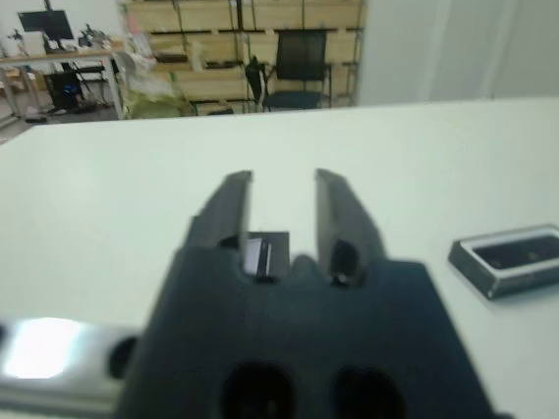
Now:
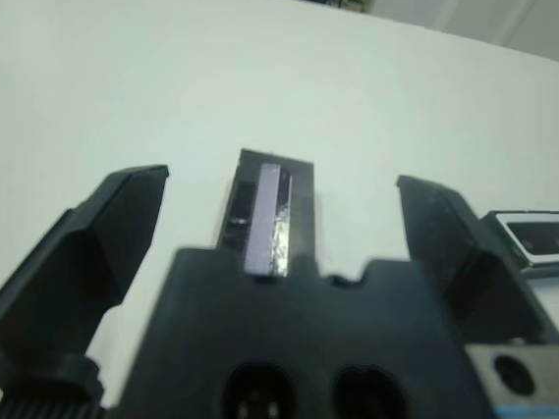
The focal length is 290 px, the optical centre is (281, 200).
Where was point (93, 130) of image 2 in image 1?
[123, 242]
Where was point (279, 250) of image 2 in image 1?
hidden
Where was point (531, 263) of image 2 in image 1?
[499, 279]
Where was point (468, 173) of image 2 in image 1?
[441, 214]
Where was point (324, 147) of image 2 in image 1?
[306, 218]
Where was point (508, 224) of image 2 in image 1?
[474, 249]
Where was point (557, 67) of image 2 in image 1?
[528, 103]
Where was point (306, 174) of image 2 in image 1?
[283, 241]
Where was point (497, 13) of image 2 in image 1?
[473, 71]
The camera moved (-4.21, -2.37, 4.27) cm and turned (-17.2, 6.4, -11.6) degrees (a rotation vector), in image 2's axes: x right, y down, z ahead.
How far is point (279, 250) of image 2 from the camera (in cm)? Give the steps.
In image 1: hidden, so can't triangulate
Depth ≈ 15.3 cm
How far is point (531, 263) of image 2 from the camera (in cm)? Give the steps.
In image 1: (499, 279)
Lens distortion: small
With the camera's turn undone = (499, 279) rotated by (17.2, -6.4, 11.6) degrees = (433, 222)
Shift in x = 433 - 531 = -98 px
Pixels from centre = 433 - 281 = 152 px
Depth = (focal length × move right - pixels from centre × move ahead) / shift = (290 × (-4.21) - 152 × 4.27) / (-98) = (-1220.9 - 649.04) / (-98) = -1869.94 / (-98) = 19.1 cm
